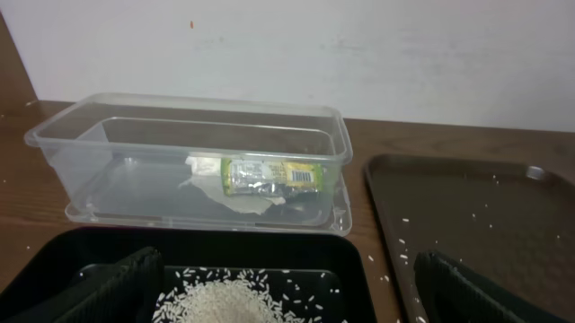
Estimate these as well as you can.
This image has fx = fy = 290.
Q1. Straight-line distance, gripper fingertips to the black tray near <88, 248> in metres? Answer in a sentence.
A1. I'd put it at 0.25 m.

